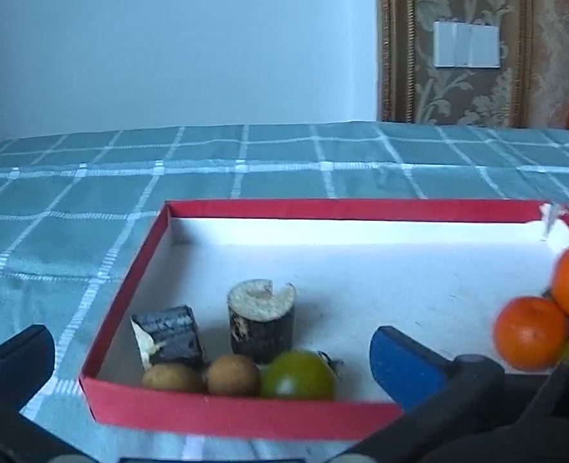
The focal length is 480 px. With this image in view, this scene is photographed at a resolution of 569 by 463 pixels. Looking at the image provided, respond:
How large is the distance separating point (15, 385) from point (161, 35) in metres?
0.804

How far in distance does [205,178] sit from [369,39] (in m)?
0.529

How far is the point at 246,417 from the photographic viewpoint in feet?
0.644

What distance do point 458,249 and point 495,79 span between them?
75.9 cm

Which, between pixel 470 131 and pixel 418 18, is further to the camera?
pixel 418 18

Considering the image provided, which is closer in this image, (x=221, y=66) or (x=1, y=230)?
(x=1, y=230)

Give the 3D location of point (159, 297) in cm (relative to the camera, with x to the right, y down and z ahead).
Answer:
(-8.1, 4.3, 30.3)

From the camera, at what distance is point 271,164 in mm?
530

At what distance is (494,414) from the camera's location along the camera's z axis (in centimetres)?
9.0

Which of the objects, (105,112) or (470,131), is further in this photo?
(105,112)

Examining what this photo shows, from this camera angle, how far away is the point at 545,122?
1.112 m

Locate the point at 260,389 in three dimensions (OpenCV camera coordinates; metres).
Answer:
(-0.010, 0.073, 0.215)

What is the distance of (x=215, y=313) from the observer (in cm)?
29.2

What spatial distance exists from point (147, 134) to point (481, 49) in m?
0.707

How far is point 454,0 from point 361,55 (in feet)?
0.760

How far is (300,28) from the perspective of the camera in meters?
0.854

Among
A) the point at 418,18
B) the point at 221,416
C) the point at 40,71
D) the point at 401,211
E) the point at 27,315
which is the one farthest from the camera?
the point at 418,18

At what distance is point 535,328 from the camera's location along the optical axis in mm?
233

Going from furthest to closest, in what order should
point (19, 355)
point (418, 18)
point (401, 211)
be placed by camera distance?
point (418, 18) > point (401, 211) > point (19, 355)

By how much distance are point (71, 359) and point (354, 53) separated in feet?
2.689

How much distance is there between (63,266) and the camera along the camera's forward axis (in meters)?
0.339

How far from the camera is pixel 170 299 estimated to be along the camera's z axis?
0.303m

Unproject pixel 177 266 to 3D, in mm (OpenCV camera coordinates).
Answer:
(-77, 25, 338)
